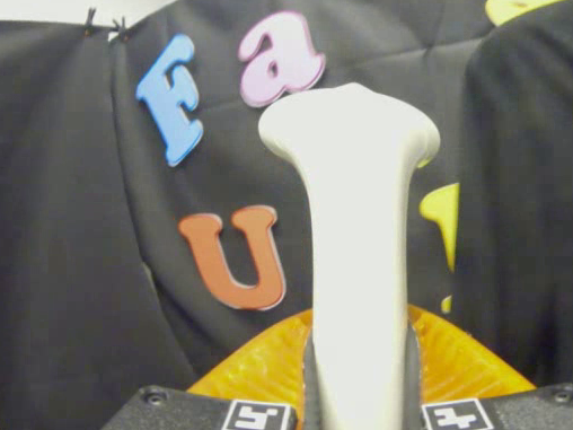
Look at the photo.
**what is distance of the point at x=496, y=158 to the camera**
21.4 cm

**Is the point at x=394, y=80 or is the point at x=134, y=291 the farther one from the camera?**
the point at x=134, y=291

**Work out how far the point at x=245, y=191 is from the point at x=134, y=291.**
45.0 cm

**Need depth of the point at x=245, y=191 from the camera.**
81.3 cm

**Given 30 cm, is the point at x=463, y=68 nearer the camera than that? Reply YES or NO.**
NO

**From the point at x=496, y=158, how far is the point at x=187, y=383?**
105.1 cm

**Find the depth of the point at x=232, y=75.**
77.0 cm

